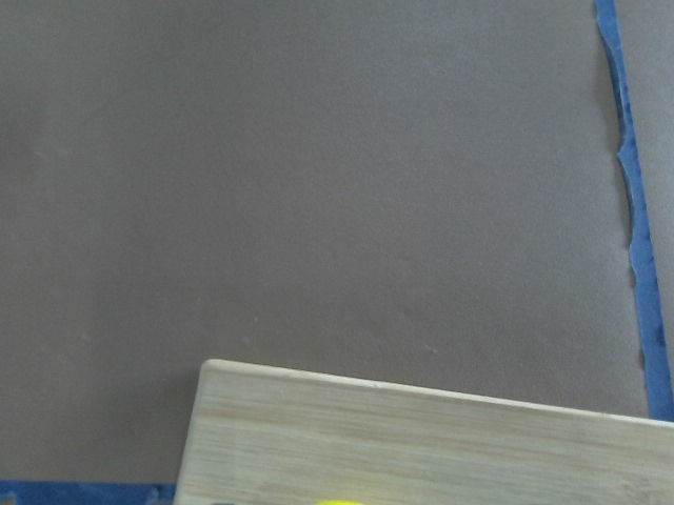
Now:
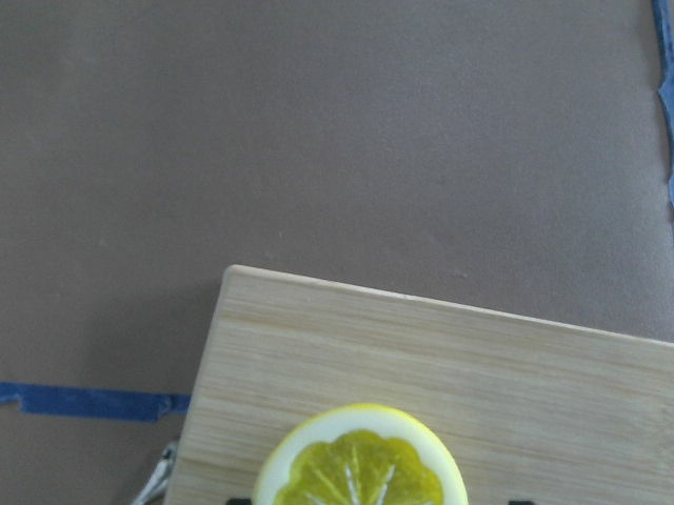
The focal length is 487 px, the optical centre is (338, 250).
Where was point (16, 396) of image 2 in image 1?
[10, 493]
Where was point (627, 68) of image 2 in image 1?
[586, 133]
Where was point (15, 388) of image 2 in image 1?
[8, 485]
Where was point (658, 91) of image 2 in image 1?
[617, 154]
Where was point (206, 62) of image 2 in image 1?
[177, 148]
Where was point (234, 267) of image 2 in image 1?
[209, 362]
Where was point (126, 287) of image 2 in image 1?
[110, 380]
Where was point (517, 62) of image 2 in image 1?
[479, 132]
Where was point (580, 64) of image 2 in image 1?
[541, 131]
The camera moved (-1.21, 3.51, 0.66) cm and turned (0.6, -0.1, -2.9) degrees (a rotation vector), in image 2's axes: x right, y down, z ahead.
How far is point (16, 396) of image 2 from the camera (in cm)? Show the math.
In image 1: (10, 493)
Lens distortion: small
With the camera's turn undone = (10, 493) rotated by (-0.6, 0.1, 2.9) degrees = (-2, 482)
Disparity in y = 482 - 396 = 86 px
Pixels from centre = 482 - 250 = 232 px
Depth = (focal length * move down - pixels from centre * move ahead) / disparity = (487 * 3.51 - 232 * 0.66) / 86 = (1709.37 - 153.12) / 86 = 1556.25 / 86 = 18.1 cm
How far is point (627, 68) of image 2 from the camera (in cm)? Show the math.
In image 1: (586, 133)
Lens distortion: small
With the camera's turn undone = (586, 133) rotated by (-0.6, 0.1, 2.9) degrees = (592, 151)
Disparity in y = 151 - 68 = 83 px
Pixels from centre = 151 - 250 = -99 px
Depth = (focal length * move down - pixels from centre * move ahead) / disparity = (487 * 3.51 - (-99) * 0.66) / 83 = (1709.37 - (-65.34)) / 83 = 1774.71 / 83 = 21.4 cm
